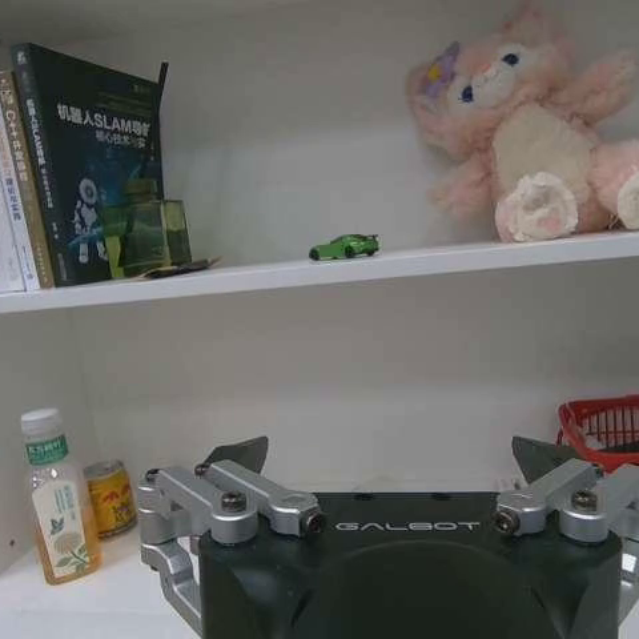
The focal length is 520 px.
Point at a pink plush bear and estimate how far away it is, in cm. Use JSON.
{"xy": [551, 135], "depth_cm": 55.4}
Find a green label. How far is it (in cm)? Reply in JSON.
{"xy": [48, 451], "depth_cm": 59.9}
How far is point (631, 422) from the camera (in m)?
0.699
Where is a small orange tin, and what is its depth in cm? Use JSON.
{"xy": [111, 495], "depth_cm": 69.2}
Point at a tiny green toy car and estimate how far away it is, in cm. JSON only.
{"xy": [345, 246], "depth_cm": 54.2}
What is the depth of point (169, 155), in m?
0.731
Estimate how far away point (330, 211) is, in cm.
71.4
